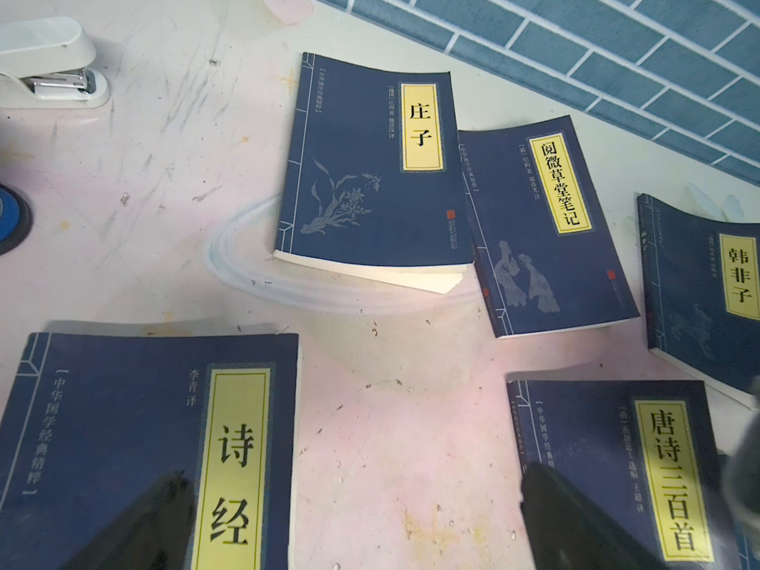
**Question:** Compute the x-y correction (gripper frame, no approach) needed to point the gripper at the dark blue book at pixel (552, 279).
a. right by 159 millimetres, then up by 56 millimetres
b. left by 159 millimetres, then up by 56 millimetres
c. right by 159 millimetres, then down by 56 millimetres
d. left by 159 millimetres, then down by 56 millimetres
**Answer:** c. right by 159 millimetres, then down by 56 millimetres

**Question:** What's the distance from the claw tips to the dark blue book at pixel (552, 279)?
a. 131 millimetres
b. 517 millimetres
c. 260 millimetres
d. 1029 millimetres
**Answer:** c. 260 millimetres

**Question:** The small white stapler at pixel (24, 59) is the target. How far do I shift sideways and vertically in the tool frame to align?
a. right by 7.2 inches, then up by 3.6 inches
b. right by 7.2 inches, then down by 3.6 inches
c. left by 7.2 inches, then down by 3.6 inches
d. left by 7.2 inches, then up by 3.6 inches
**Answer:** d. left by 7.2 inches, then up by 3.6 inches

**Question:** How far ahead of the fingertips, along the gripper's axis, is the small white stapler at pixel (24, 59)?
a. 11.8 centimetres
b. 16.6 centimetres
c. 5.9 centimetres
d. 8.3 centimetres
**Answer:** b. 16.6 centimetres

